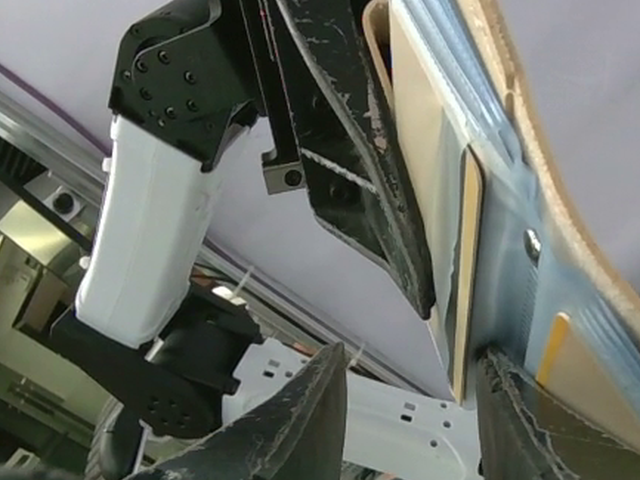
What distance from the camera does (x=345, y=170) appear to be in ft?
0.658

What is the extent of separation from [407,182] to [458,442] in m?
0.332

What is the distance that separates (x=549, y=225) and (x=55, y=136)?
778 mm

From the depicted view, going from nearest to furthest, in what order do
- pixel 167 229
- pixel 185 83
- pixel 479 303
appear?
1. pixel 479 303
2. pixel 185 83
3. pixel 167 229

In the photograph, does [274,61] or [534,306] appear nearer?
[534,306]

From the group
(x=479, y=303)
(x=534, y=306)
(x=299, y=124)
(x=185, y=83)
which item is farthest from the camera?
(x=185, y=83)

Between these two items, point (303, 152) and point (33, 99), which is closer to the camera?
point (303, 152)

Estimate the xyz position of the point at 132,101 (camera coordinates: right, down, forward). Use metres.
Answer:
(-0.088, -0.066, 0.328)

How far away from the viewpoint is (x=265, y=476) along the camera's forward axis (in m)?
0.074

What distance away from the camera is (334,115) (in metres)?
0.203

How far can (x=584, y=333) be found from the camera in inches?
3.71

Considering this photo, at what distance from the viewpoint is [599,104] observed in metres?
0.601

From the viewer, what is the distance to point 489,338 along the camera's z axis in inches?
5.28

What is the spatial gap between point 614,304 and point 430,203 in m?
0.062

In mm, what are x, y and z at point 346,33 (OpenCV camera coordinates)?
(8, -54, 172)

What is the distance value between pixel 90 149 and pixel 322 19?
680mm

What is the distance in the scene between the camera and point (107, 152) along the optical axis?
0.803m

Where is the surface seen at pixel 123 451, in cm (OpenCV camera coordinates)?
(-19.0, 20.9, 64.9)

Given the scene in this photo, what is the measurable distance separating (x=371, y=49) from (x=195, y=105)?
16.4 cm

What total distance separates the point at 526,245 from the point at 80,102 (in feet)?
2.467

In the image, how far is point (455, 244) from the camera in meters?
0.129

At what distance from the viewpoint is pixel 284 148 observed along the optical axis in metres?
0.225

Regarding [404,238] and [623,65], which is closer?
[404,238]
